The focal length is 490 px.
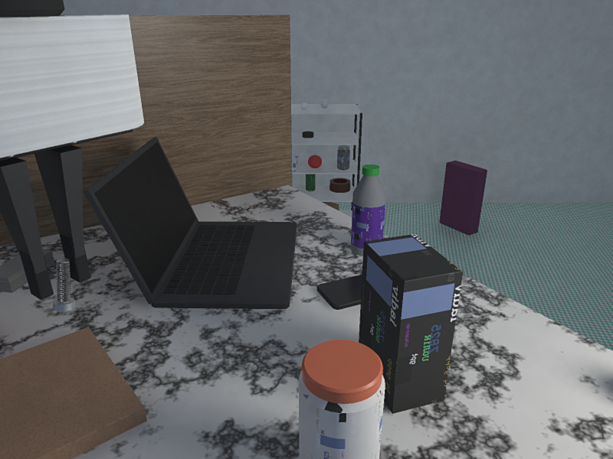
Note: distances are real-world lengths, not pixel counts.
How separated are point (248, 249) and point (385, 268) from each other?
0.426 meters

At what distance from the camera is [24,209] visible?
0.875 ft

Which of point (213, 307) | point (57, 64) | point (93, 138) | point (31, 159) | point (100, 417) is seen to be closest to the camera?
point (57, 64)

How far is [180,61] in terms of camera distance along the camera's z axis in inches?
39.53

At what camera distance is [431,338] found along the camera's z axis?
0.517 m

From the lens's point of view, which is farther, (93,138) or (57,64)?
(93,138)

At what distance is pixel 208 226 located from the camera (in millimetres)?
991

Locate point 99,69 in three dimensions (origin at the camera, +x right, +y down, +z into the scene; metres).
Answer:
(-0.114, -0.088, 0.270)

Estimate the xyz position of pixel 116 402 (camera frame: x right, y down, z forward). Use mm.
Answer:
(-206, 189, 533)

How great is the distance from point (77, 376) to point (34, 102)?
0.421 meters

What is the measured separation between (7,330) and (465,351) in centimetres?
62.9

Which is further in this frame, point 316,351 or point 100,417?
point 100,417

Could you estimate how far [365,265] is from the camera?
0.564 meters

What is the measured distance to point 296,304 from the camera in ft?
2.458

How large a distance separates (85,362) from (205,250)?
0.330m

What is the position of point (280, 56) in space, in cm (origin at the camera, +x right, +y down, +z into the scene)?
(-5.9, -39.8, 112.5)

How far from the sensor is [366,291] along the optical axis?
0.570m

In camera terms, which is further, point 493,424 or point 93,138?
point 493,424

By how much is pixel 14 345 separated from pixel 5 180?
1.650 ft

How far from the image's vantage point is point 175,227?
89.5cm

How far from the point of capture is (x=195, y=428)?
527 mm

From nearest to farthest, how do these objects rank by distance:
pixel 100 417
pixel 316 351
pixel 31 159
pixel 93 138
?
pixel 93 138
pixel 316 351
pixel 100 417
pixel 31 159

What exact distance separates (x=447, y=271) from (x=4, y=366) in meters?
0.526
